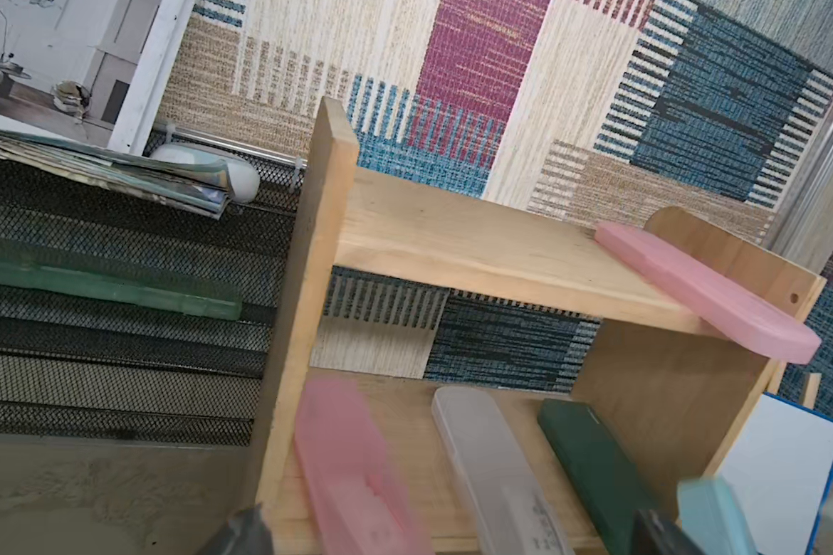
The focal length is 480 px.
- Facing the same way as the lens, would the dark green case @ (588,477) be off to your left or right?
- right
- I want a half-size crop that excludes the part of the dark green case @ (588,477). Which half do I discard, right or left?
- right
